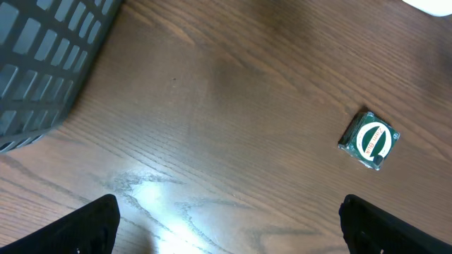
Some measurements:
**From this photo, how wide is the green packet, in centimeters?**
6.6

**Can you tell how far the green packet is from the camera, in centimeters?**
32.6

